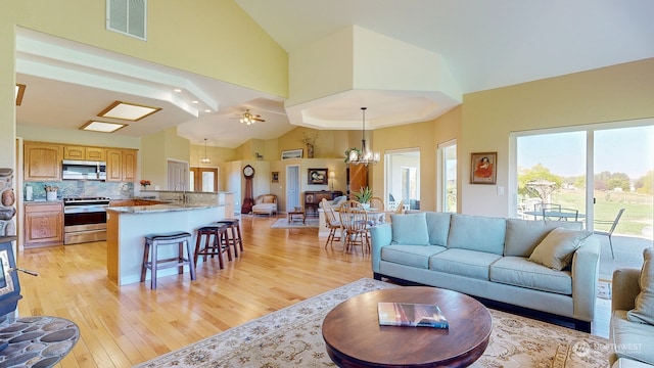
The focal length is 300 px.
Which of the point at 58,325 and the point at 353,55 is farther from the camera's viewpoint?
the point at 353,55

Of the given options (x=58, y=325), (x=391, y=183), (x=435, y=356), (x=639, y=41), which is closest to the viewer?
(x=435, y=356)

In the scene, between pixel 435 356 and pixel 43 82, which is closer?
pixel 435 356

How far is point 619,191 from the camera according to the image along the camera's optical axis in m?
3.95

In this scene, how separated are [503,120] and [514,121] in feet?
0.54

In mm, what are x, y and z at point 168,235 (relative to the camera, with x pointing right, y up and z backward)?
(-2071, -673, -3955)

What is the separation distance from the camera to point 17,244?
564 centimetres

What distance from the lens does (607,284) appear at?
3781 millimetres

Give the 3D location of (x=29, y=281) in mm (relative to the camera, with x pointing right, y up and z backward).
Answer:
(-3840, -1258, -3912)

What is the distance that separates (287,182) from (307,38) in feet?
25.1

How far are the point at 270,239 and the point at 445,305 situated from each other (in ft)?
17.1

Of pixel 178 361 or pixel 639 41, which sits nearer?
pixel 178 361

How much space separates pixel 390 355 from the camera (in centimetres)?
152

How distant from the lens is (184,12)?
4168 millimetres

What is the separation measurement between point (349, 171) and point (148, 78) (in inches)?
276

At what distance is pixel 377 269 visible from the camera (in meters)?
3.91

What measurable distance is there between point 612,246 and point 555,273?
2.24 meters

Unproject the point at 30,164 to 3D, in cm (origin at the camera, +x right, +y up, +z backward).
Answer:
(-605, 41, -619)

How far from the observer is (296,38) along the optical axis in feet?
16.7

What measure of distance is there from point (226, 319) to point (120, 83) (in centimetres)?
337

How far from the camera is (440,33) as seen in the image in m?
4.24

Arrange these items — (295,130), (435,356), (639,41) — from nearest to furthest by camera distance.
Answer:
(435,356) → (639,41) → (295,130)

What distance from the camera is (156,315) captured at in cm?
296
